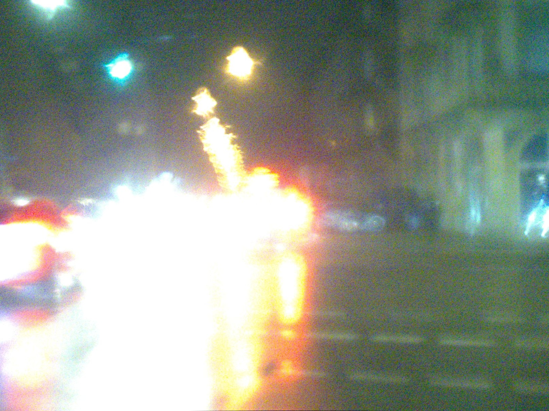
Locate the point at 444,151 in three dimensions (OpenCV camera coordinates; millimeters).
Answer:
(7645, -2404, 52925)

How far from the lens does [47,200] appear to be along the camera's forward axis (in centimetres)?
1640

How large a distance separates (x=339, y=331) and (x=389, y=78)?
56487 mm

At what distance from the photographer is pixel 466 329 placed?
11.6m

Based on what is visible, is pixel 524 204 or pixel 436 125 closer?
pixel 524 204

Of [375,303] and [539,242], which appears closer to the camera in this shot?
[375,303]

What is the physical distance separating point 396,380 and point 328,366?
31.3 inches

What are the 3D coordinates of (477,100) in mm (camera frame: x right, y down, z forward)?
(7055, -3621, 40800)

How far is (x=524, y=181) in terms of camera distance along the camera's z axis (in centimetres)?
4052

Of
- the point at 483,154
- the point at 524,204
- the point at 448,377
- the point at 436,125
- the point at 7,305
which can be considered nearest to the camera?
the point at 448,377

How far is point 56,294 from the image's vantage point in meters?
16.4

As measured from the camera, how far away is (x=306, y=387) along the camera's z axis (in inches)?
336

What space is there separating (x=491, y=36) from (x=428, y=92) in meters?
16.5

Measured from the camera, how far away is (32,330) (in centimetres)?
1630

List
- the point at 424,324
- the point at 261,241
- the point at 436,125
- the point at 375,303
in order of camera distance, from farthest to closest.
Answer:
1. the point at 436,125
2. the point at 261,241
3. the point at 375,303
4. the point at 424,324

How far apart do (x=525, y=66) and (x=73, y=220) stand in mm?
26919

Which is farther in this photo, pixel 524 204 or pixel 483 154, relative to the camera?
pixel 483 154

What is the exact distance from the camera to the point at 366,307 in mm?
13489

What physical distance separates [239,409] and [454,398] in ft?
5.17

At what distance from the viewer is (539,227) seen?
40262mm

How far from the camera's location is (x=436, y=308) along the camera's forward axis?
13698 mm

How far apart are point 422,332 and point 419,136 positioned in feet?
147

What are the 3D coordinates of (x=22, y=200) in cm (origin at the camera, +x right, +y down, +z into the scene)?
(-350, -6, 1642)
